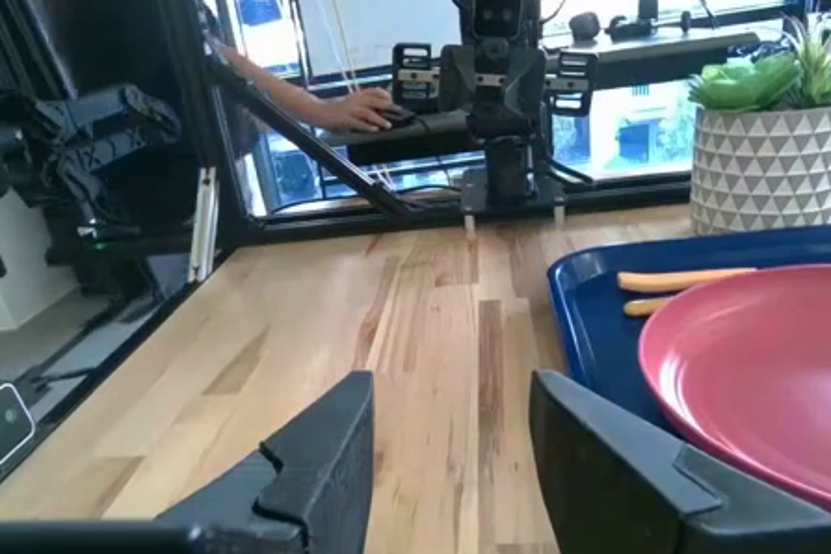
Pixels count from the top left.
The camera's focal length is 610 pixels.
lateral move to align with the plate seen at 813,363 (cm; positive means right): 24.4
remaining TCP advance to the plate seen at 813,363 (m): 0.238
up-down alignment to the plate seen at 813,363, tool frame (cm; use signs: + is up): -11.6
